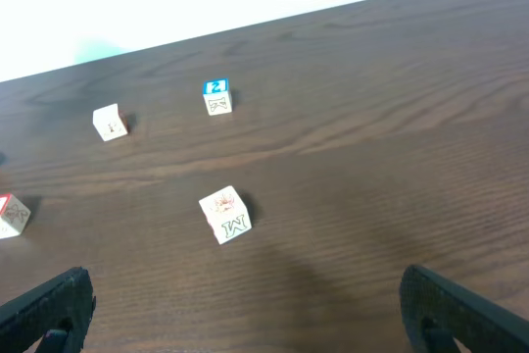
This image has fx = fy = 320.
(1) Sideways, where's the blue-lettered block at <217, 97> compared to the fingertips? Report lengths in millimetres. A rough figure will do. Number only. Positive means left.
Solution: 30
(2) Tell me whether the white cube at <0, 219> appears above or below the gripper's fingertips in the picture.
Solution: above
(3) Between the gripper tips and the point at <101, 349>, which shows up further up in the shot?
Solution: the gripper tips
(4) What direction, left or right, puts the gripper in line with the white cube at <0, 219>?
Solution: left
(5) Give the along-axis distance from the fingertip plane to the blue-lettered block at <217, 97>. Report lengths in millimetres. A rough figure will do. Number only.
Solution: 304
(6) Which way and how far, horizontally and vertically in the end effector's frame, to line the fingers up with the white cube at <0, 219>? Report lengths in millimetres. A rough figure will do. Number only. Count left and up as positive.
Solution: (224, -86)
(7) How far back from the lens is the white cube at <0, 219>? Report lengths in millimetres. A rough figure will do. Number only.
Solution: 290
